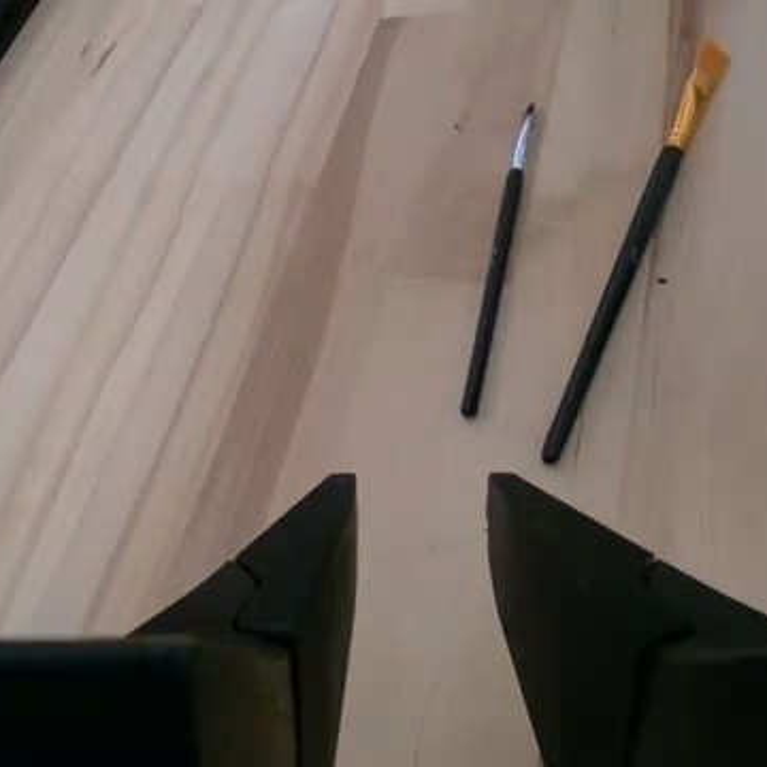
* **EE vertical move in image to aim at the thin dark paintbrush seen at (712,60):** up
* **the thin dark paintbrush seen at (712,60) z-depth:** 10.6 inches
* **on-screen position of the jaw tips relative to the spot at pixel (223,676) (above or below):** above
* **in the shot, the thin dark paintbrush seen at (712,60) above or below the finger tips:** above
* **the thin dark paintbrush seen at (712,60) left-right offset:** 5.0 inches to the right
